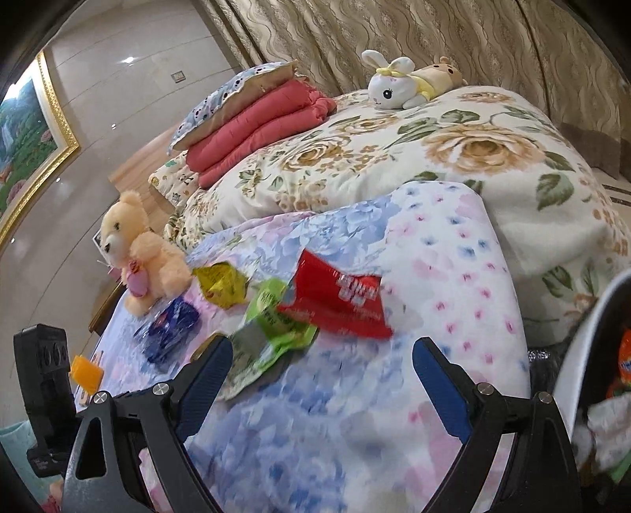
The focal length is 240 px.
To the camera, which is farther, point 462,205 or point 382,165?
point 382,165

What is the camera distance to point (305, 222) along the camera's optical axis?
32.9 cm

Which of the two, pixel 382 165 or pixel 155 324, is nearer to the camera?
pixel 155 324

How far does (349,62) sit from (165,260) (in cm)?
145.2

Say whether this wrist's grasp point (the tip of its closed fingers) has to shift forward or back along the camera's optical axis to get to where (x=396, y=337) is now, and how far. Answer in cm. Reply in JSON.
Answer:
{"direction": "forward", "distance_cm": 3.0}

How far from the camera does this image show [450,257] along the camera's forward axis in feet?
0.601

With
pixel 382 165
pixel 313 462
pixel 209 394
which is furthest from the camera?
pixel 382 165

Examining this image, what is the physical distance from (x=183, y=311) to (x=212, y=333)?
50 millimetres

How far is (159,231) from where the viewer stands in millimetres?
1020

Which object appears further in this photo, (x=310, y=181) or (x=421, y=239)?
(x=310, y=181)

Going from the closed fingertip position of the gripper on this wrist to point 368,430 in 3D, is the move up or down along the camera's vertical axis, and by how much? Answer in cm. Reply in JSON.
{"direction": "down", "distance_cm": 5.9}

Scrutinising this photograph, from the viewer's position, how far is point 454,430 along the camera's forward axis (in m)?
0.064

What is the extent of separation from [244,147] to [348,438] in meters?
0.862

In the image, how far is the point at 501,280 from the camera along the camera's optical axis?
0.491 ft

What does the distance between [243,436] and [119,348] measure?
0.414 m

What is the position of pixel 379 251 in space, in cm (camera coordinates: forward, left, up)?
(22.8, -5.6, 1.9)

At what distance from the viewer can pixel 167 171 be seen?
96.2 cm

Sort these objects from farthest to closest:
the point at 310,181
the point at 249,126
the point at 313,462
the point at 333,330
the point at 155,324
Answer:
the point at 249,126, the point at 310,181, the point at 155,324, the point at 333,330, the point at 313,462

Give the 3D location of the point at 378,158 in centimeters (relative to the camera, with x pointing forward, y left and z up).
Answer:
(36.2, -9.5, 18.5)

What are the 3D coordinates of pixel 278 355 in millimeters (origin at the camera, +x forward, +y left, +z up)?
(180, 33, -66)

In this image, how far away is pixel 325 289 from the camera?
152mm

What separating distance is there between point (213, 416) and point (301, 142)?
60.6 cm

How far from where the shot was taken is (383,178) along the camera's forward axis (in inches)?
13.29

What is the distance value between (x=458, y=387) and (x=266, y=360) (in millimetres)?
150

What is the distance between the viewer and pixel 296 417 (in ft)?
0.480

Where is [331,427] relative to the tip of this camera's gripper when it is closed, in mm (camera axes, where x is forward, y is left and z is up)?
(2, -6, -63)

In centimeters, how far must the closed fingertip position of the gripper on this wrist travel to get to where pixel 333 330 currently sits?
5.9
